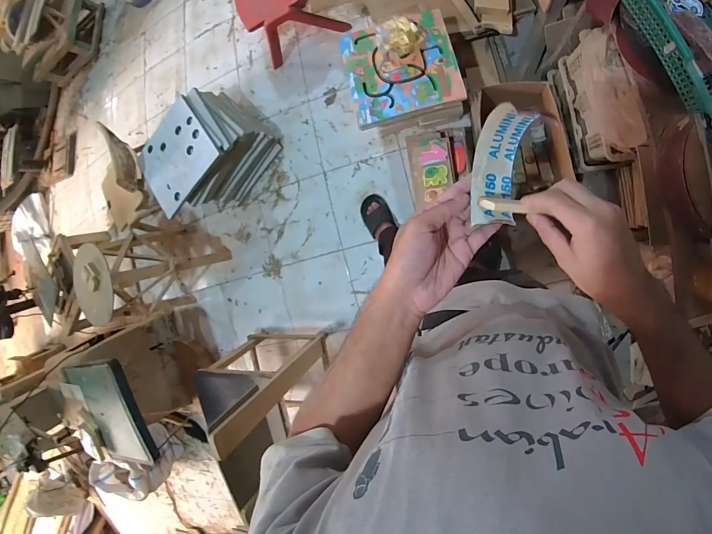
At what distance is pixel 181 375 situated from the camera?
160.1 cm

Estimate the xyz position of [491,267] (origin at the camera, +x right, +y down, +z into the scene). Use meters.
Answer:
(0.441, 0.001, 1.175)

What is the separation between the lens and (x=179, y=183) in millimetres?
1149

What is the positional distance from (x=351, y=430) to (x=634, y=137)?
32.05 inches

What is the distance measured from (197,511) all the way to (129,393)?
157.1cm

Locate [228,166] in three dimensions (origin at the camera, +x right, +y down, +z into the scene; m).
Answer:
(-0.463, -0.348, 1.251)

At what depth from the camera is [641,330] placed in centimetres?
25.9

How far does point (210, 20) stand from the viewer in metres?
1.46

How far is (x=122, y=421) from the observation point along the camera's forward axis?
3.063ft

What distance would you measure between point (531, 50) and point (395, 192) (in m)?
0.71

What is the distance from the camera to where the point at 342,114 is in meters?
1.34

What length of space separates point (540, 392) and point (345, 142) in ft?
4.03

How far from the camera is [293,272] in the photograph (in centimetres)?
144.3

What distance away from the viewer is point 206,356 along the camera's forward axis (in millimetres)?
1616

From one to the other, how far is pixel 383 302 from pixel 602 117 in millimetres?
721

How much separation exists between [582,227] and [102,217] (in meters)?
2.17

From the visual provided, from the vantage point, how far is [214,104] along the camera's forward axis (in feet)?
3.91

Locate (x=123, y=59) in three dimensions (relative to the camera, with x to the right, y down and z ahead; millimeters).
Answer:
(-1404, -1145, 1613)
